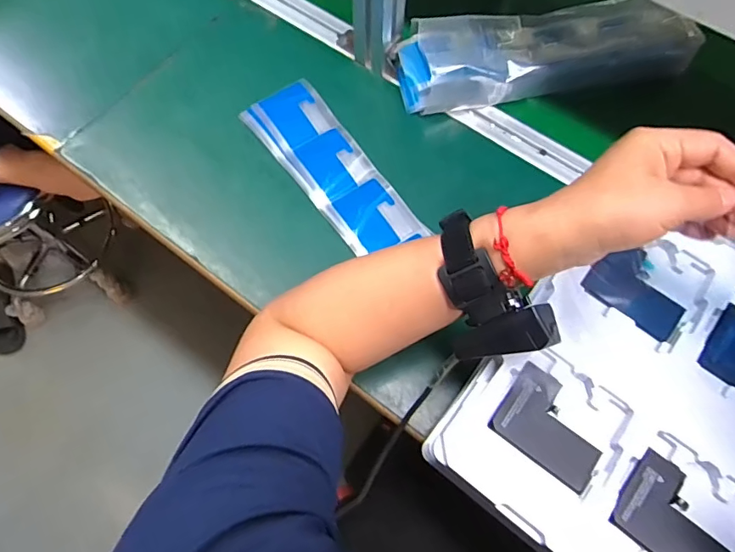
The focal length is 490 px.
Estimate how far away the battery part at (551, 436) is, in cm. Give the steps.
Edges: (507, 392), (599, 460)
Actual size ~ 8.4 cm
Size in the image = sqrt((599 - 507)**2 + (460 - 392)**2) = 114 px
Depth = focal length * actual size / size in the image = 490 * 8.4 / 114 = 36.1 cm
